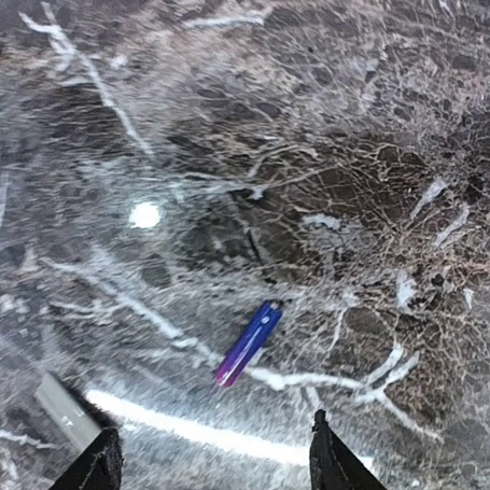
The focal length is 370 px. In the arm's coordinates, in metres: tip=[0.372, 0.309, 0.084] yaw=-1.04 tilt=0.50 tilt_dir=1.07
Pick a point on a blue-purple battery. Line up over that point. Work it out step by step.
Blue-purple battery: pixel (268, 315)
Spot straight below the gripper: (258, 368)
Gap right in the picture: about 0.007 m
Gap up in the picture: about 0.027 m
Picture right, in the arm's axes = (cos(yaw), sin(yaw)) = (cos(-1.04), sin(-1.04)) = (0.506, -0.862)
Picture up, in the arm's axes = (-sin(yaw), cos(yaw)) = (0.862, 0.506)
Move = gap right * picture right + gap up * picture up = 0.007 * (0.506, -0.862) + 0.027 * (0.862, 0.506) = (0.027, 0.008) m
New position = tip + move = (0.372, 0.309) + (0.027, 0.008) = (0.399, 0.317) m
Distance to move = sqrt(0.027^2 + 0.008^2) = 0.028 m
Lined up before the move (within 0.02 m)? 0.028 >= 0.02, so no
